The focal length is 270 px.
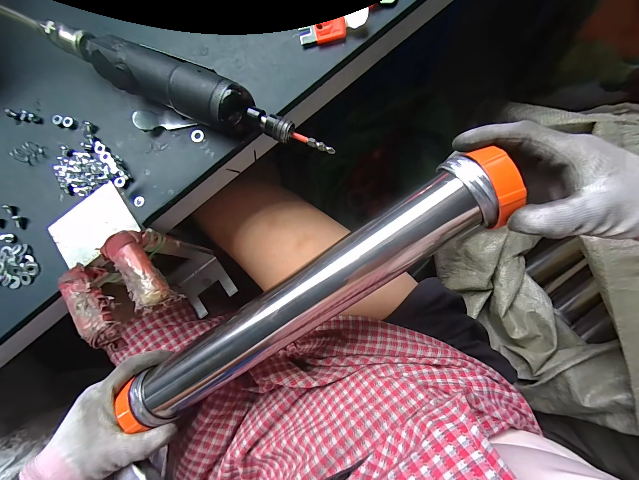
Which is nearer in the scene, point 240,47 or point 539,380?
point 240,47

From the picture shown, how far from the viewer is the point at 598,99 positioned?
721 mm

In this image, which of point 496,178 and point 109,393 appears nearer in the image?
point 496,178

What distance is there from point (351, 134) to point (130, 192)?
1.442 feet

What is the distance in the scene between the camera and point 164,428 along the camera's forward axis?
25.9 centimetres

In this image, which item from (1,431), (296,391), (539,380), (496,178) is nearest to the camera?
(496,178)

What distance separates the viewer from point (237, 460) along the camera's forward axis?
272mm

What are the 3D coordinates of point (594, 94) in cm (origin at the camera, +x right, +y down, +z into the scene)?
(73.1, -38.6, 71.9)

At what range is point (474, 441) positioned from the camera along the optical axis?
0.531ft

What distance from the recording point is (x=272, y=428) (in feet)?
0.94

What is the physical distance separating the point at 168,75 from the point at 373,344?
30.7 cm

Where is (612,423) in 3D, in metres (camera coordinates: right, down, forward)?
(0.447, 0.280, 0.413)

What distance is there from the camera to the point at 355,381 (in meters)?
0.27

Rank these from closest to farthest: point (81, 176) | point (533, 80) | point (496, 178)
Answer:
point (496, 178) → point (81, 176) → point (533, 80)

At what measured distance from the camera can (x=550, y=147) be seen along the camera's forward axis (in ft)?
0.61

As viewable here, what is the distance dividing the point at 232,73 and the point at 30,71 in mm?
210

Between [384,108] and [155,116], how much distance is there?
43.5 cm

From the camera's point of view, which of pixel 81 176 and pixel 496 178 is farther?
pixel 81 176

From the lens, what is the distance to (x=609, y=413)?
0.42m

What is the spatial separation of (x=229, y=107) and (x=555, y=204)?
0.818 feet

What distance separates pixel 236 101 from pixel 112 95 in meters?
0.14

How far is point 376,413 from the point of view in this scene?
23.8 centimetres

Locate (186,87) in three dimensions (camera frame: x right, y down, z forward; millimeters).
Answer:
(-103, -118, 209)
